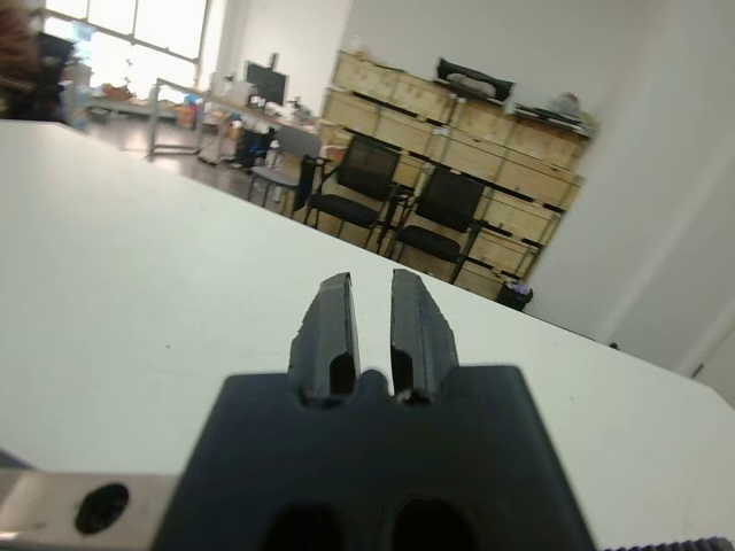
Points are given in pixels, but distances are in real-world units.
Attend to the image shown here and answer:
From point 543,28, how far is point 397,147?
1.450 meters

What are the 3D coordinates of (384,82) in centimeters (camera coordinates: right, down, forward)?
(3.7, -181.7, 290.9)

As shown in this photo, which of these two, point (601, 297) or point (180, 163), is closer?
point (601, 297)

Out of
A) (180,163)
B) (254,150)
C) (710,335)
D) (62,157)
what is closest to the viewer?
(62,157)

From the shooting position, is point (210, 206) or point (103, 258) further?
point (210, 206)

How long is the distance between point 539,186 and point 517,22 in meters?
1.312

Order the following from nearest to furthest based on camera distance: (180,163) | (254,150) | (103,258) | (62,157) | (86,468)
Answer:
(86,468) → (103,258) → (62,157) → (180,163) → (254,150)

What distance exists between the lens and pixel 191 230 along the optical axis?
461 millimetres

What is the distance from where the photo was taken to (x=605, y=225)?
268.0 centimetres

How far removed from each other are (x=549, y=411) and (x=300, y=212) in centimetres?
265.2

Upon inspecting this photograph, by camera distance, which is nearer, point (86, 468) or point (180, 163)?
point (86, 468)

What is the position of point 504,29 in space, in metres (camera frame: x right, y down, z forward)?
(1.011, -2.149, 2.731)

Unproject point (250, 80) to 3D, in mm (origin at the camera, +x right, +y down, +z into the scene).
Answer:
(-1265, -2098, 3333)

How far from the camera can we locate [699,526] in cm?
27.1

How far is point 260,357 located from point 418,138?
3.048 metres

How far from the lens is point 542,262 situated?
291.0cm

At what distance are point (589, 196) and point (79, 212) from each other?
3138 millimetres

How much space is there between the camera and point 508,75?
281.4cm

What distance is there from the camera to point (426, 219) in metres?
2.863

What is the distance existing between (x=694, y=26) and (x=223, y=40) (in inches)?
164.91

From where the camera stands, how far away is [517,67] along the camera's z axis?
9.141 ft

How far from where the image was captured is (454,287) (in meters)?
0.606

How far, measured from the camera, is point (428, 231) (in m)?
2.722
